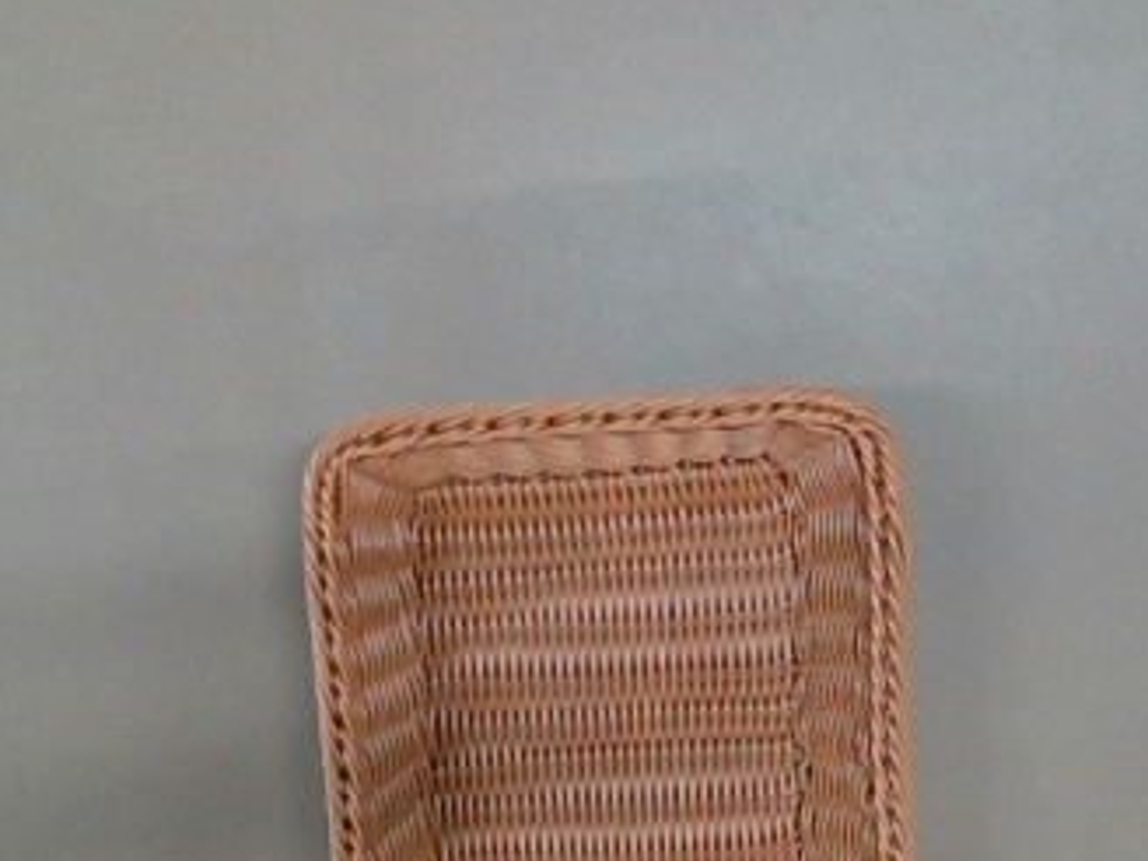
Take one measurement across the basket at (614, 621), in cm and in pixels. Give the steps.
Physical size ≈ 24.6 cm
Edges: (329, 807), (905, 771)
Size in the image = √((905 − 329)² + (807 − 771)²) = 577 px
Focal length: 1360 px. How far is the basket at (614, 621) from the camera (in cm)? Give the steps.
Depth = focal length × physical size / size in the image = 1360 × 24.6 / 577 = 58.0 cm
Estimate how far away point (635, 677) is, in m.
0.622
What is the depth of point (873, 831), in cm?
58.2
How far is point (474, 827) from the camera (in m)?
0.633
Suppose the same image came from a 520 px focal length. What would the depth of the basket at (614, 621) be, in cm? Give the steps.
Depth = focal length × physical size / size in the image = 520 × 24.6 / 577 = 22.2 cm
